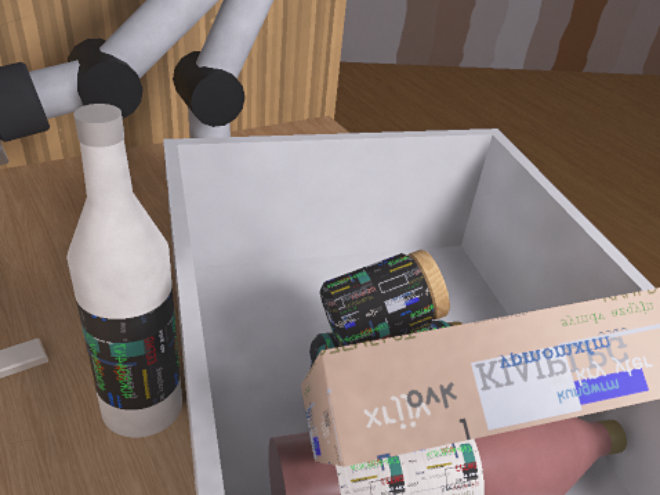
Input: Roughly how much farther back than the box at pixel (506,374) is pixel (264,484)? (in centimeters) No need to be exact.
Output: 21
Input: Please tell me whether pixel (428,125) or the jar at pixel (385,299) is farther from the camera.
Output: pixel (428,125)
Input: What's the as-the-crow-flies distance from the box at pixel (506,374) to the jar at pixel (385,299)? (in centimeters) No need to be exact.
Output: 20
